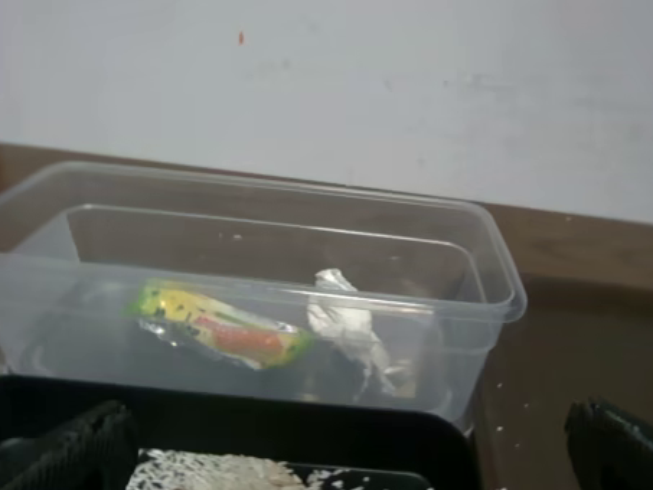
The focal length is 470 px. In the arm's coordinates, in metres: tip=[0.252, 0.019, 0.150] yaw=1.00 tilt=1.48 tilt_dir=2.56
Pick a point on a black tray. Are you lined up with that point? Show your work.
Black tray: pixel (401, 448)
Going straight down, the gripper lands: below the image
Offset right in the image ≈ 0.048 m
Offset up in the image ≈ 0.110 m
Image right, in the arm's axes = (cos(yaw), sin(yaw)) = (cos(1.00), sin(1.00)) = (0.540, 0.841)
Image up, in the arm's axes = (-sin(yaw), cos(yaw)) = (-0.841, 0.540)
Move = offset right · image right + offset up · image up = 0.048 · (0.540, 0.841) + 0.110 · (-0.841, 0.540) = (-0.067, 0.100) m
New position = tip + move = (0.252, 0.019) + (-0.067, 0.100) = (0.185, 0.119) m
Length of the move = √((-0.067)² + 0.100²) = 0.120 m
Lined up (within 0.02 m)? 0.120 ≥ 0.02, so no
